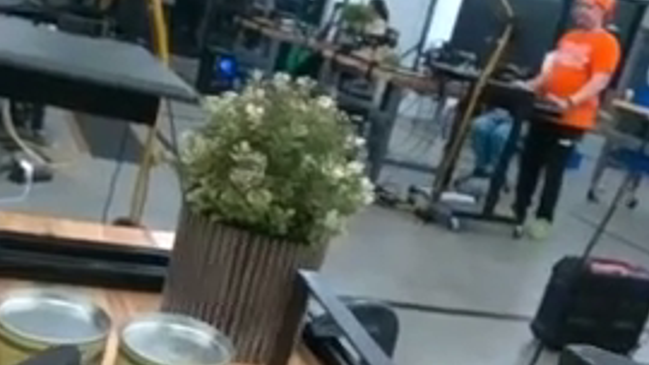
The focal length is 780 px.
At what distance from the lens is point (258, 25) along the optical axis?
4798 mm

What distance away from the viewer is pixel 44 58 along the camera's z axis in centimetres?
105.3

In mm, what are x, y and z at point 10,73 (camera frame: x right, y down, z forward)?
(-422, -147, 1024)

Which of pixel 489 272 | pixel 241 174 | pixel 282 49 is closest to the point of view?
pixel 241 174

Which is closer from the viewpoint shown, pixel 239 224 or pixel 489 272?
pixel 239 224

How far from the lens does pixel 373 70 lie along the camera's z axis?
461.5 centimetres

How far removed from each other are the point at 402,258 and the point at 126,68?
114.32 inches

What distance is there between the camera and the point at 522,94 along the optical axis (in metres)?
4.31

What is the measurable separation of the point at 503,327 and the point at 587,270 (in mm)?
455

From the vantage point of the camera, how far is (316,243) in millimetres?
649

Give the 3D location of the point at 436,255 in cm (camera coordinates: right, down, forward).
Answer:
(58.0, 39.1, 414.2)

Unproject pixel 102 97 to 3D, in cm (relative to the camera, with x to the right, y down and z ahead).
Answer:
(-31.1, -11.9, 107.1)

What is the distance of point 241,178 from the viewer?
605 mm

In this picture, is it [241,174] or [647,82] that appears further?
[647,82]

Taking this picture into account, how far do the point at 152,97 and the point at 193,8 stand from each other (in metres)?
3.86

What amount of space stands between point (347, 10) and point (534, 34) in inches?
43.09

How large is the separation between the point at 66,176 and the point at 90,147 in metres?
0.30

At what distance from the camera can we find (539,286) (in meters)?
4.06

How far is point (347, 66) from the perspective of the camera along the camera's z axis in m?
4.75

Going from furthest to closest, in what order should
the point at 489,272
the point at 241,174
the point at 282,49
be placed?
the point at 282,49 > the point at 489,272 > the point at 241,174

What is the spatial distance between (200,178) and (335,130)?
0.12 meters

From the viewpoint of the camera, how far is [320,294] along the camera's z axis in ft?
1.13

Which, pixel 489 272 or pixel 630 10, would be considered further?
pixel 630 10
